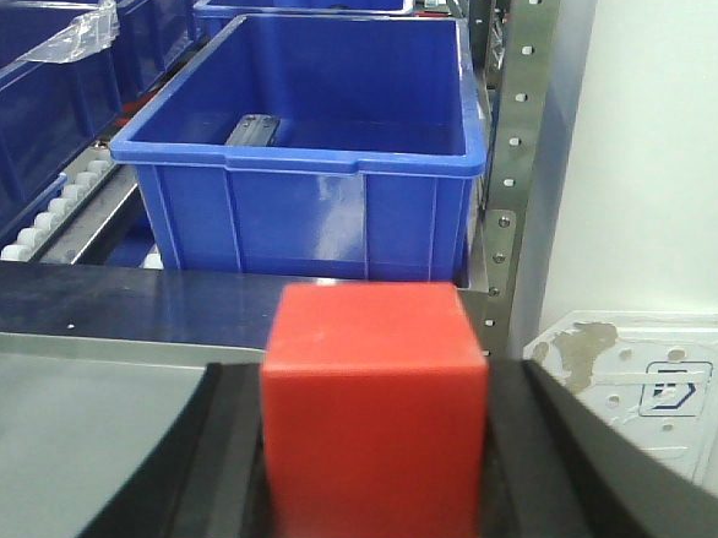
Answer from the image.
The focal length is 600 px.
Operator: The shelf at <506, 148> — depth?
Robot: 68.4 centimeters
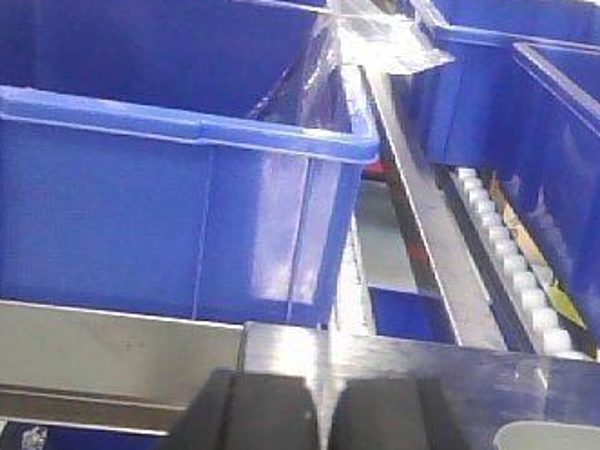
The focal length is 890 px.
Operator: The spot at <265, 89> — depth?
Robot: 103.2 centimeters
